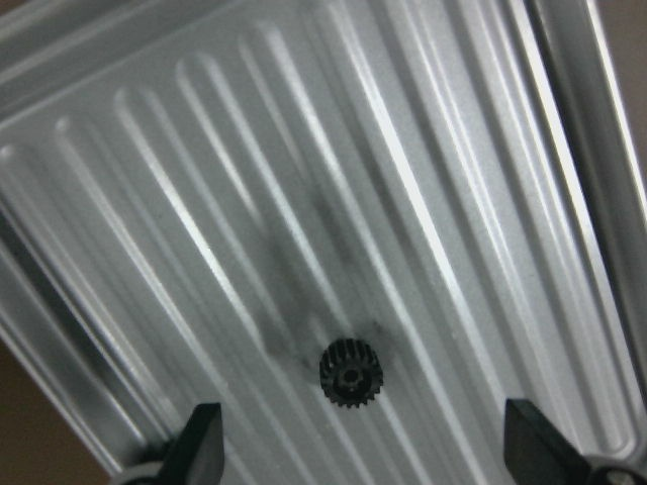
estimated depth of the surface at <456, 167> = 6.1 inches
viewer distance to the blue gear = Not found
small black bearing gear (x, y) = <349, 374>
